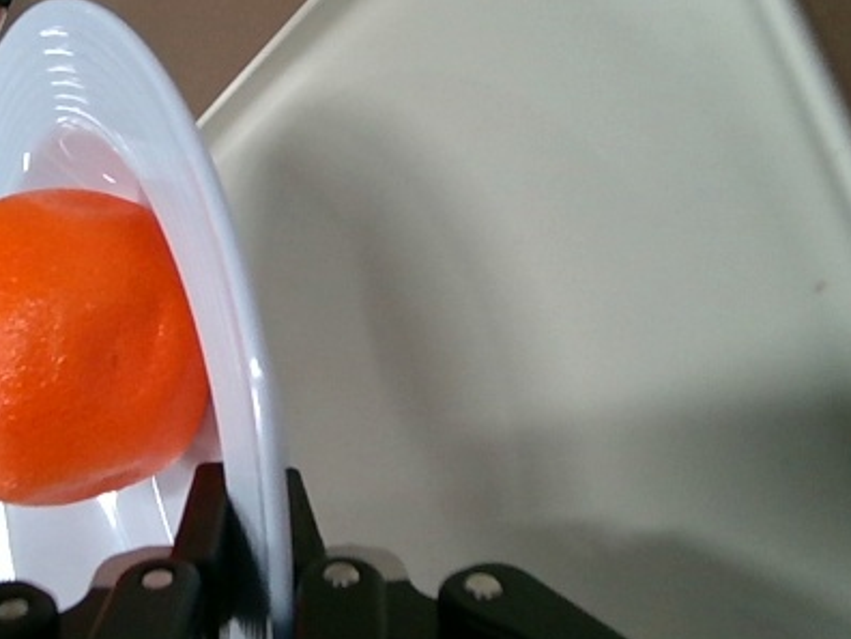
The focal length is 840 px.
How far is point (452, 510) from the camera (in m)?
0.206
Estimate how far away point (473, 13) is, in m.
0.200
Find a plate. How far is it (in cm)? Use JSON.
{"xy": [76, 110], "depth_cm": 19.8}
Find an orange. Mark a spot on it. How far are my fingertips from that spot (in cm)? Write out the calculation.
Where the fingertips would meet: pixel (257, 508), depth ≈ 16.4 cm
Orange: pixel (65, 353), depth ≈ 16.4 cm
Forward = object depth − fingertip depth = 16.4 − 16.4 = 0.0 cm
Right of the fingertips ≈ -3.8 cm
Down from the fingertips ≈ -3.1 cm
Distance = √(forward² + right² + down²) = √(0.0² + (-3.8)² + (-3.1)²) = 4.9 cm
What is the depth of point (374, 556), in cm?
12.7
